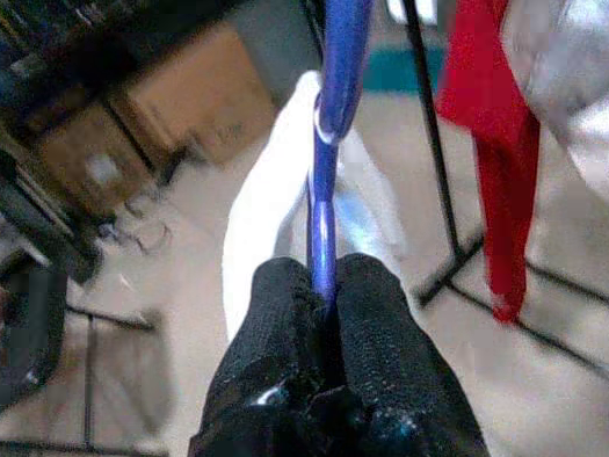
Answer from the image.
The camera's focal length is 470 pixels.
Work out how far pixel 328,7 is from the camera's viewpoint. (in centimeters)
6.6
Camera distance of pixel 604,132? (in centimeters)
47.0
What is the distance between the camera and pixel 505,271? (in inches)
27.5
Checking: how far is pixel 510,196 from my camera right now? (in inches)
24.6
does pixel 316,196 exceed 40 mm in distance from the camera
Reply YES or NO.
YES.
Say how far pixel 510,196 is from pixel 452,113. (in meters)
0.175
